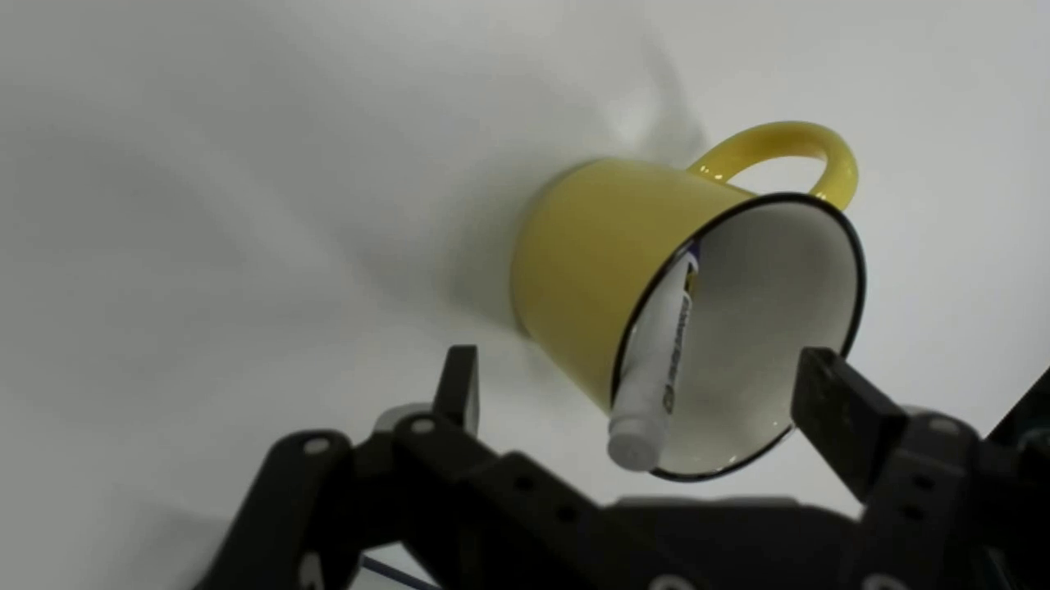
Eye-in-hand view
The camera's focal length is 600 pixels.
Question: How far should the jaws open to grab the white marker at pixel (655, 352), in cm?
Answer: about 1.5 cm

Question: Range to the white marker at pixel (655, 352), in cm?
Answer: about 16.3 cm

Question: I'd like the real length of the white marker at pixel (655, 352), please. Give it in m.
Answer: about 0.055 m

